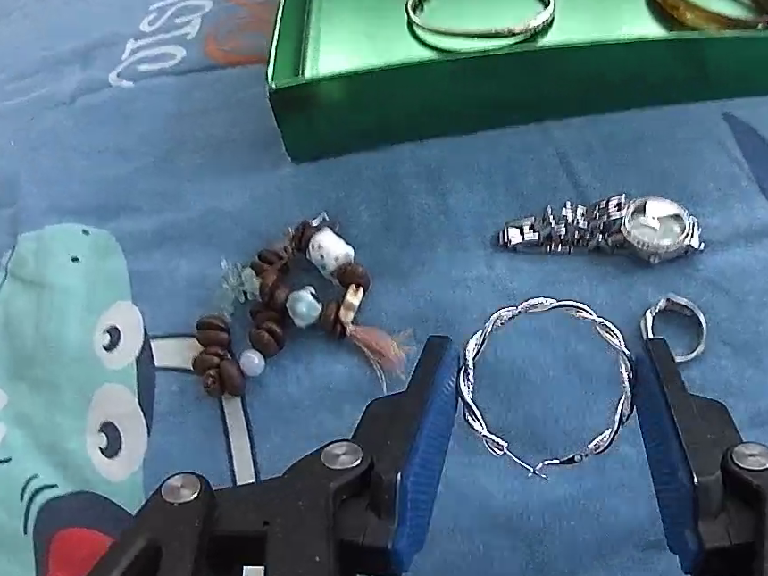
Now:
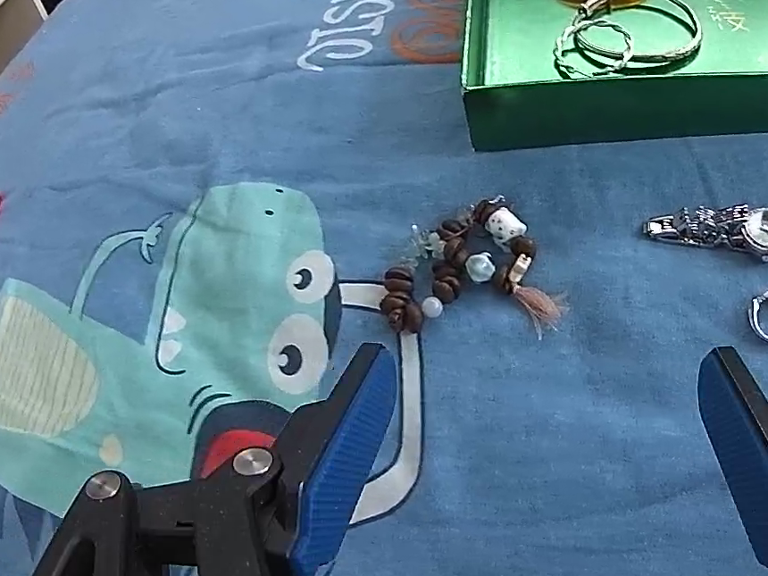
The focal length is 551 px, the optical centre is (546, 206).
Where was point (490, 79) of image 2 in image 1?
[309, 73]
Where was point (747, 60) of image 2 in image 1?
[609, 29]
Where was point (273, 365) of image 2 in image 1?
[93, 448]
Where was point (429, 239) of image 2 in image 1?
[241, 277]
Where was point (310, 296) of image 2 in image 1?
[120, 359]
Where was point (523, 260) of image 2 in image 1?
[354, 293]
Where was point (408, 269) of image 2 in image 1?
[222, 317]
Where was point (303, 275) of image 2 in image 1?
[111, 334]
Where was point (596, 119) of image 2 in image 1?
[433, 109]
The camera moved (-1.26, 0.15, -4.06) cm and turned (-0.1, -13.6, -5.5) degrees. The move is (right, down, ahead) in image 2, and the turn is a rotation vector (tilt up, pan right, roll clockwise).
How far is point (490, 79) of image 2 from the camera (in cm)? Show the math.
Same point in image 1: (309, 73)
Lens distortion: too large to triangulate
Depth by eye ≈ 26.7 cm
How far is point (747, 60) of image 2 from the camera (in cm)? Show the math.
Same point in image 1: (609, 29)
Lens distortion: too large to triangulate
Depth by eye ≈ 27.1 cm
